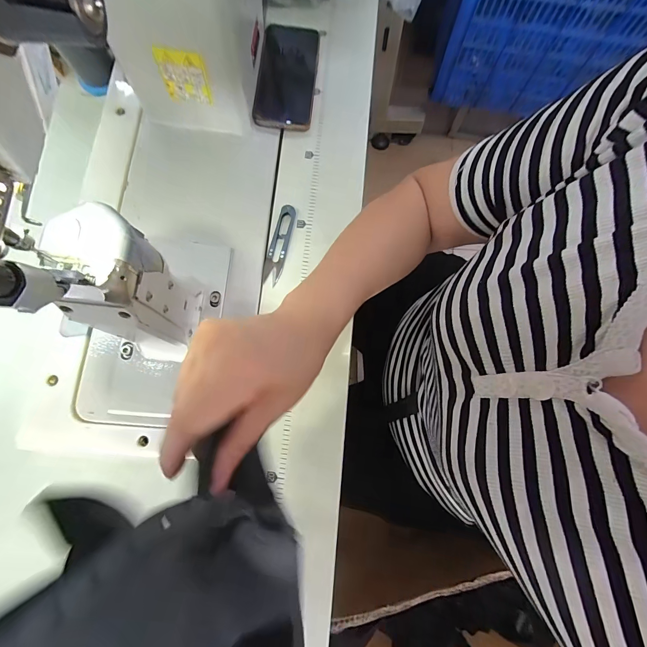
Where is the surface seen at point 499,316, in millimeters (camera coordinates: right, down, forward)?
(116, -5, 213)

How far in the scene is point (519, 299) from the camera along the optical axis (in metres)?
0.205

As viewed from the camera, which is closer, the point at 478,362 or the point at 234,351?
the point at 234,351

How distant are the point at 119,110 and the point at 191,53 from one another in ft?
0.528

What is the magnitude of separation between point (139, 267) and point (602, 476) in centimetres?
30.2

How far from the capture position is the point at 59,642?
151mm

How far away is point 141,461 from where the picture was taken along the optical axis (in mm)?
349

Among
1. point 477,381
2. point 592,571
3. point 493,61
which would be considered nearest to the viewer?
point 592,571

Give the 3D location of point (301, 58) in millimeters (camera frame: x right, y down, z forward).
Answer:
(-35, -415, 505)

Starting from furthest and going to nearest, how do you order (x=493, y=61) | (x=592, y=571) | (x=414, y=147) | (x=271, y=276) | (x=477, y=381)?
(x=414, y=147), (x=493, y=61), (x=271, y=276), (x=477, y=381), (x=592, y=571)

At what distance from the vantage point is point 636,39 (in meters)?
0.864

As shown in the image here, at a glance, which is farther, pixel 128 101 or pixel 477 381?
pixel 128 101

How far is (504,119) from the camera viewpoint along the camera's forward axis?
1.228 m

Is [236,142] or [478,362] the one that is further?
[236,142]

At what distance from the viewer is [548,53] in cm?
97.1

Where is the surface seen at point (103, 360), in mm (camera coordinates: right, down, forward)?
(-239, 40, 350)

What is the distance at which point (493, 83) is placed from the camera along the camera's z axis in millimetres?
1073

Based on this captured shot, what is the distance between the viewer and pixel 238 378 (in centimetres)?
17.5

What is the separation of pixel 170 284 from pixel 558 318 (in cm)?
28.2

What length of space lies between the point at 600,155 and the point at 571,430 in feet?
0.522

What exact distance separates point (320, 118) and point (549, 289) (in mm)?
363

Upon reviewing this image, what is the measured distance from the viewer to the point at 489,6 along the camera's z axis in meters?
0.878

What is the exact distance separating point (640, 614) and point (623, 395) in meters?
0.098
